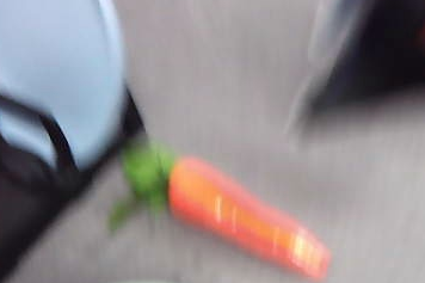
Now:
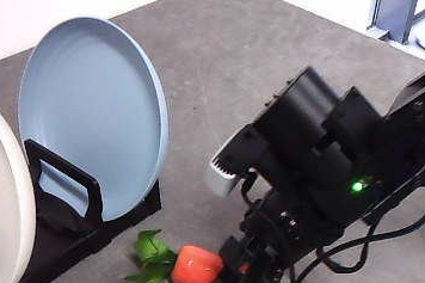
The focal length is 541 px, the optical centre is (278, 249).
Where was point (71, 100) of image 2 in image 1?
[2, 15]
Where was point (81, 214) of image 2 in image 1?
[47, 159]
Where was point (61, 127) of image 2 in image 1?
[0, 52]
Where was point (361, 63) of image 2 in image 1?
out of view
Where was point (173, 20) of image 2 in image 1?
out of view
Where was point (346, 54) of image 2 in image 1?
out of view
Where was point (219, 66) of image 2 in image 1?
out of view
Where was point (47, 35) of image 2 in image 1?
out of view
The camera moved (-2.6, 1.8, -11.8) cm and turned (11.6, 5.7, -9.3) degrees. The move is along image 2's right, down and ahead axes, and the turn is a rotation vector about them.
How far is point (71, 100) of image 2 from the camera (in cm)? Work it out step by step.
Same point in image 1: (2, 15)
Lens distortion: small
Corrected for the turn = (2, 15) rotated by (-11.6, -5.7, 9.3) degrees = (-13, 83)
Shift in x = -13 - 71 = -84 px
Pixels from centre = -13 - 278 = -291 px
Depth = (focal length * move right - pixels from centre * move ahead) / shift = (541 * (-2.6) - (-291) * (-11.8)) / (-84) = (-1406.6 - 3433.8) / (-84) = -4840.4 / (-84) = 57.6 cm
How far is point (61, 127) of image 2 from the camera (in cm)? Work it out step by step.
Same point in image 1: (0, 52)
Lens distortion: small
Corrected for the turn = (0, 52) rotated by (-11.6, -5.7, 9.3) degrees = (-25, 116)
Shift in x = -25 - 61 = -86 px
Pixels from centre = -25 - 278 = -303 px
Depth = (focal length * move right - pixels from centre * move ahead) / shift = (541 * (-2.6) - (-303) * (-11.8)) / (-86) = (-1406.6 - 3575.4) / (-86) = -4982 / (-86) = 57.9 cm
